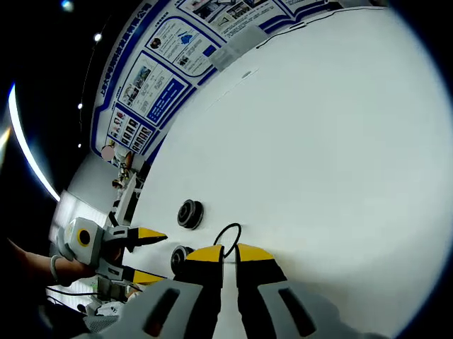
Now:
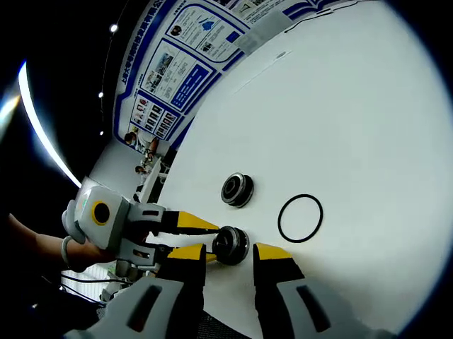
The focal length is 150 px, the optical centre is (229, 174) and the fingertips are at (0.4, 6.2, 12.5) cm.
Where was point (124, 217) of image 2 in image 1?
[100, 240]
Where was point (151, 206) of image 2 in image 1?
[119, 228]
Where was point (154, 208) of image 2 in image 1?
[122, 228]
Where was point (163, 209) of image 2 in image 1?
[128, 228]
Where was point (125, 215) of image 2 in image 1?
[101, 238]
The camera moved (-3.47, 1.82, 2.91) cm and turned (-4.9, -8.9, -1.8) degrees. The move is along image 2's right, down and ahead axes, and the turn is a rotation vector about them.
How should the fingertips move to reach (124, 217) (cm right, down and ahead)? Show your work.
Match in image 1: (100, 240)
Lens distortion: too large to triangulate
Depth ≈ 15.4 cm
Right of the camera ≈ -13.6 cm
Down from the camera ≈ 5.6 cm
From the fingertips = (right, down, depth) - fingertips = (-13.6, 5.6, 15.4) - (0.4, 6.2, 12.5) = (-14.0, -0.6, 2.9) cm
Between the fingers? no
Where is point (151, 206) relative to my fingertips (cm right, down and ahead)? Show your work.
Match in image 1: (119, 228)
Lens distortion: too large to triangulate
Depth ≈ 17.0 cm
Right of the camera ≈ -10.0 cm
Down from the camera ≈ 4.1 cm
From the fingertips = (right, down, depth) - fingertips = (-10.0, 4.1, 17.0) - (0.4, 6.2, 12.5) = (-10.4, -2.1, 4.5) cm
Between the fingers? no
